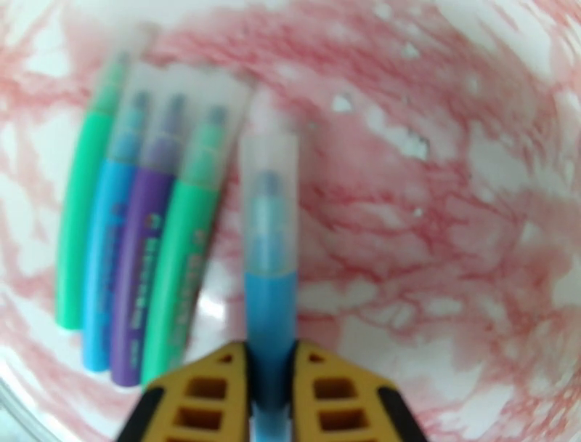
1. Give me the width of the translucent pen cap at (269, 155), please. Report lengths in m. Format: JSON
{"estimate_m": 0.014}
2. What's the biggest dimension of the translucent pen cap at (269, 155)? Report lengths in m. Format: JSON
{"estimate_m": 0.036}
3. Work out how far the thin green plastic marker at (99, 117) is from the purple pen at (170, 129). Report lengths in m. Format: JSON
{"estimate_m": 0.030}
